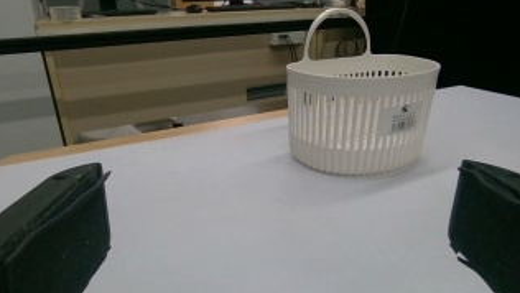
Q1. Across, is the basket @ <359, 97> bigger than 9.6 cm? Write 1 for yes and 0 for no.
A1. 1

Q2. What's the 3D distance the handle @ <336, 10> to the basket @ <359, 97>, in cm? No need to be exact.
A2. I get 13 cm.

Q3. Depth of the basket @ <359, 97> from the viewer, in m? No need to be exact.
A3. Approximately 0.32 m.

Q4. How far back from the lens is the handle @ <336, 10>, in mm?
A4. It's 399 mm away.

